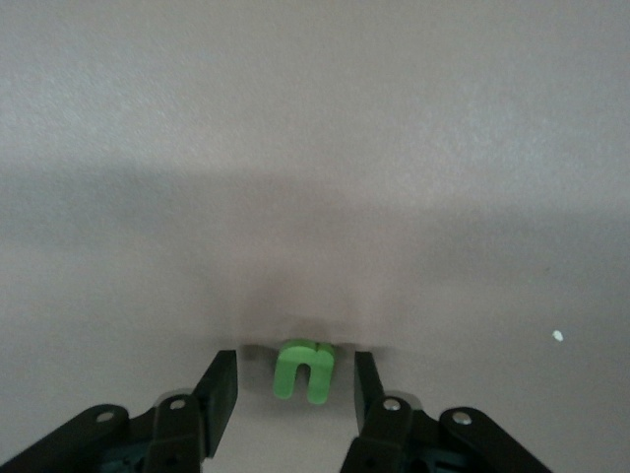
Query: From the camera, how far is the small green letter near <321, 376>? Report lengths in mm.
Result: Approximately 152 mm.
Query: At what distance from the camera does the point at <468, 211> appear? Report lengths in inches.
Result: Roughly 5.9 in from the viewpoint.
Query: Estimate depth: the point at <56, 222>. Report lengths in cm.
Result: It's roughly 15.2 cm from the lens.
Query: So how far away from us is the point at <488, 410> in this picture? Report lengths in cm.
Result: Its depth is about 16.3 cm.
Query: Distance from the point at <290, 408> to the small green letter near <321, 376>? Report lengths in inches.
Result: Approximately 1.0 in.
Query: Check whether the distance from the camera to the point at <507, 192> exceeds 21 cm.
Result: Nope
